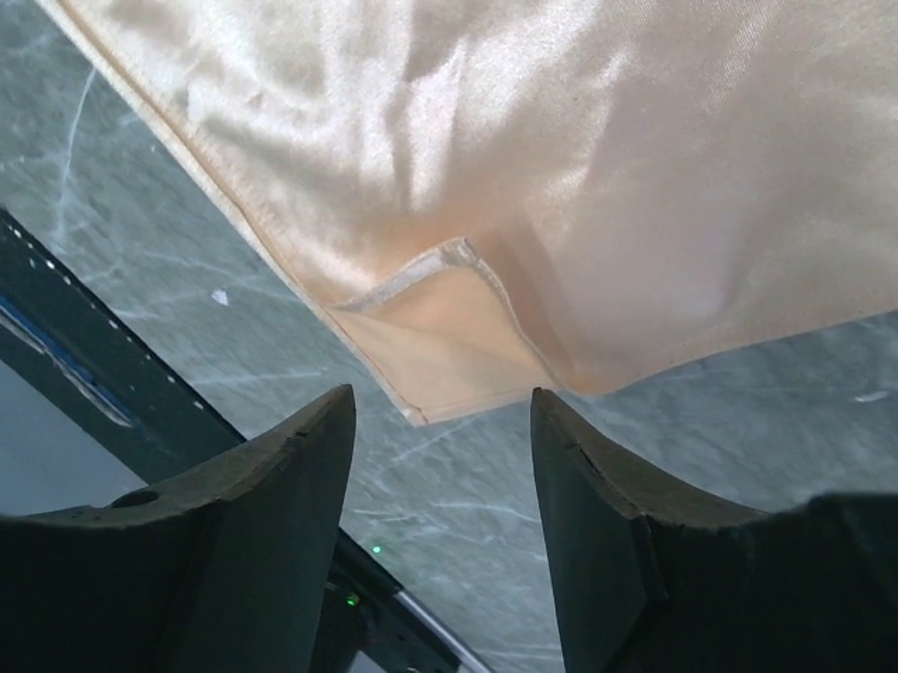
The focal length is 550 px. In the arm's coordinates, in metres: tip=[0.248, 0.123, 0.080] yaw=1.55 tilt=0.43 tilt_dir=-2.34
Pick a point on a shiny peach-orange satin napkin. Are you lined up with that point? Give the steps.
Shiny peach-orange satin napkin: at (515, 195)
Spot straight below the gripper: (501, 292)
Offset right in the image ≈ 0.002 m
Offset up in the image ≈ 0.034 m
Image right, in the arm's axes = (cos(yaw), sin(yaw)) = (cos(1.55), sin(1.55)) = (0.021, 1.000)
Image up, in the arm's axes = (-sin(yaw), cos(yaw)) = (-1.000, 0.021)
Move = offset right * image right + offset up * image up = 0.002 * (0.021, 1.000) + 0.034 * (-1.000, 0.021) = (-0.034, 0.003) m
New position = tip + move = (0.248, 0.123) + (-0.034, 0.003) = (0.214, 0.126) m
Distance to move = sqrt((-0.034)^2 + 0.003^2) = 0.034 m
Lined up (within 0.02 m)? 0.034 >= 0.02, so no
